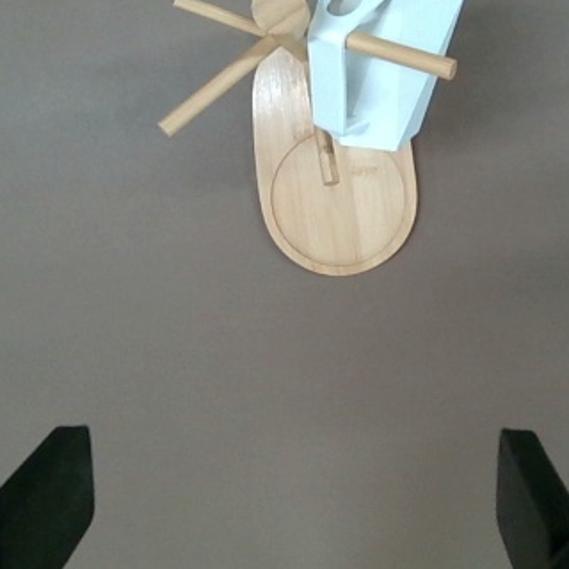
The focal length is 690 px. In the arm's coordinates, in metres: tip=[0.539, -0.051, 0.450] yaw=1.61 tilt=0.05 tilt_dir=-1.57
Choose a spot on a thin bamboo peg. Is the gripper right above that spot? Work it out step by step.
Thin bamboo peg: pixel (365, 43)
Spot straight below the gripper: (353, 237)
Error right in the picture ≈ 0.017 m
Error up in the picture ≈ 0.127 m
Picture right, in the arm's axes = (cos(yaw), sin(yaw)) = (cos(1.61), sin(1.61)) = (-0.039, 0.999)
Picture up, in the arm's axes = (-sin(yaw), cos(yaw)) = (-0.999, -0.039)
Move = error right × picture right + error up × picture up = 0.017 × (-0.039, 0.999) + 0.127 × (-0.999, -0.039) = (-0.128, 0.012) m
Target = tip + move = (0.539, -0.051) + (-0.128, 0.012) = (0.411, -0.039) m
Length of the move = √((-0.128)² + 0.012²) = 0.129 m
Lined up (within 0.02 m)? 0.129 ≥ 0.02, so no
